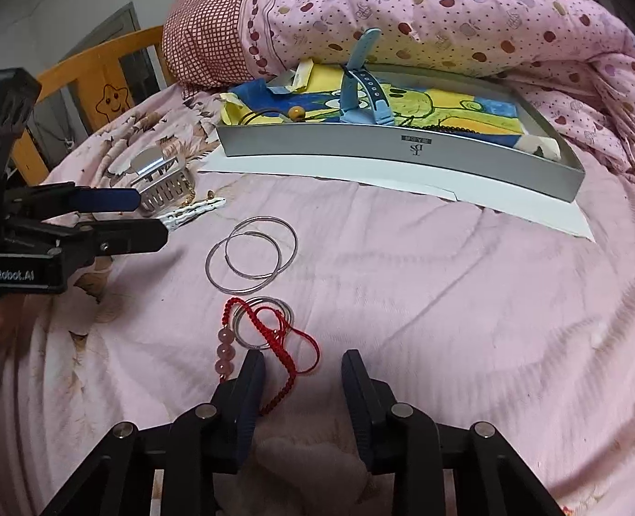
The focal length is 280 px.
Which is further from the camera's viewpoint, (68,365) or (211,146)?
(211,146)

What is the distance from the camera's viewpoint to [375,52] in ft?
1.03

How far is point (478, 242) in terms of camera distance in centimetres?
15.2

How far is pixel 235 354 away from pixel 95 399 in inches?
3.39

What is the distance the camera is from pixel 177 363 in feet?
0.39

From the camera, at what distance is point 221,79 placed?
17.33 inches

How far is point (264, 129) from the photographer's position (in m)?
0.22

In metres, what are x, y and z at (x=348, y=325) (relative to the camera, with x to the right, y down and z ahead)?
(0.014, 0.030, 0.126)

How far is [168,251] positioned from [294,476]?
155 millimetres

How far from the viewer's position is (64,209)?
0.14 metres

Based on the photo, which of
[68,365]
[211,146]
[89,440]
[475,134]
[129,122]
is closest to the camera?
[89,440]

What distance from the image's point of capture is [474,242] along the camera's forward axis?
5.98 inches

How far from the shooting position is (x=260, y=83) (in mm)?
299

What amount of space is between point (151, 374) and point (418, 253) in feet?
0.51

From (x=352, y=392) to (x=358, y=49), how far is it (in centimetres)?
24.8

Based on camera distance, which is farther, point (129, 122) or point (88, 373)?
point (129, 122)

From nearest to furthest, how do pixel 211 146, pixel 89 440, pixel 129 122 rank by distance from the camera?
pixel 89 440
pixel 211 146
pixel 129 122

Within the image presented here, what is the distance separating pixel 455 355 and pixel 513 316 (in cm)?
4.3

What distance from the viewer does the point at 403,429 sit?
0.216ft

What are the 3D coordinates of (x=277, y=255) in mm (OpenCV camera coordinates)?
(-23, -2, 159)

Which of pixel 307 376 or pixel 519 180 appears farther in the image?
pixel 519 180

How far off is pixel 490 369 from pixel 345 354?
0.221 feet

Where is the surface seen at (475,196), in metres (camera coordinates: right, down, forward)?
(0.117, -0.048, 0.183)
